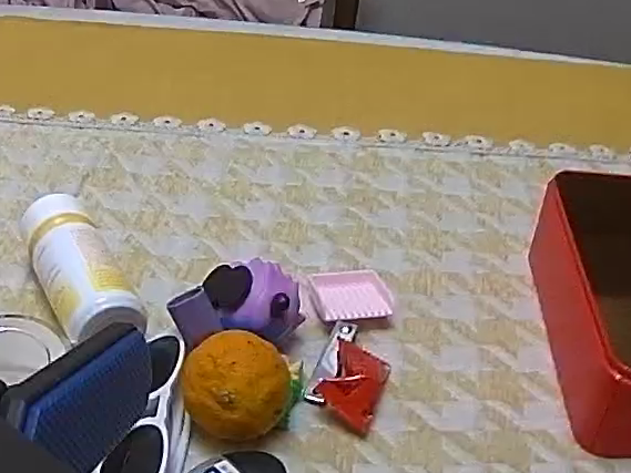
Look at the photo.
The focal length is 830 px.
> Which direction, right or left, would a robot push the pink tray @ (x=355, y=296) to get it to the purple toy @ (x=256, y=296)?
(A) right
(B) left
(B)
> Based on the image, is the purple toy more than 2cm across?
(A) No
(B) Yes
(B)
